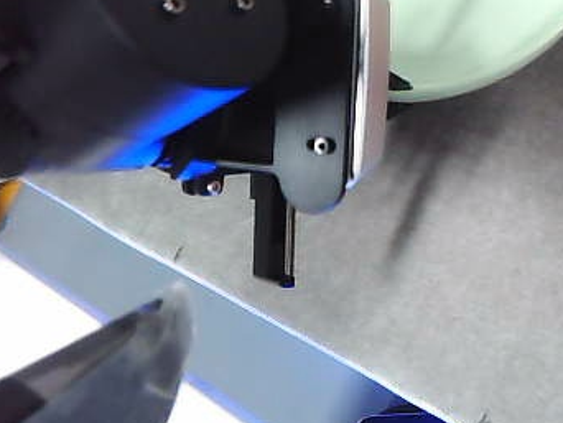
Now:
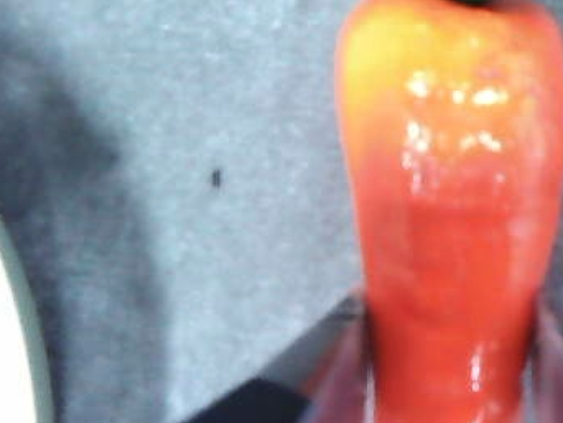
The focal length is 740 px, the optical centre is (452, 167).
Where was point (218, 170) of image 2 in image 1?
out of view
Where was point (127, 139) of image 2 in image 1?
out of view
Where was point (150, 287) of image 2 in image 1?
out of view
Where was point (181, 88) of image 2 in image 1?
out of view
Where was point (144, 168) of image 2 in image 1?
out of view
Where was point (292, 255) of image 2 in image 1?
out of view
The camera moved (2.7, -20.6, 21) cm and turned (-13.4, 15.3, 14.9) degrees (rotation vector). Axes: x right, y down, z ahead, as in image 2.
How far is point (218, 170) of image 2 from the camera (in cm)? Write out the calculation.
Match in image 1: out of view, so can't triangulate
Depth ≈ 15.8 cm
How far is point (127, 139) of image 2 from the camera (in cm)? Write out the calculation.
Match in image 1: out of view, so can't triangulate
Depth ≈ 16.2 cm
